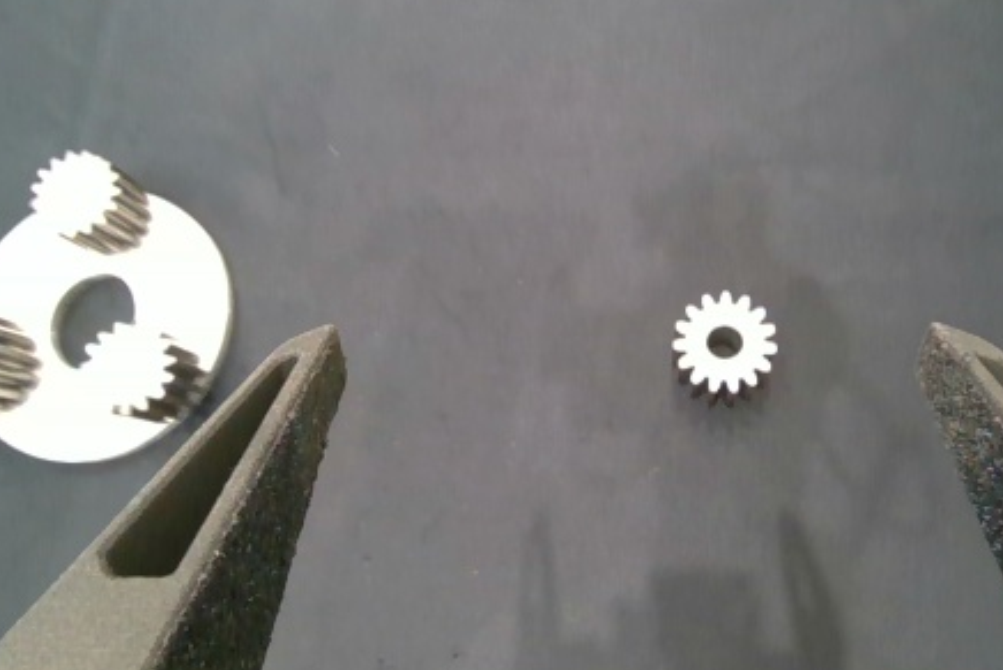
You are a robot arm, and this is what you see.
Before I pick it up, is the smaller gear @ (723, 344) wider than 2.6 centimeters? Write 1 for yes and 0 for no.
1
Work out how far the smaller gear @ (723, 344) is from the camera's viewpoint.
0.33 meters.
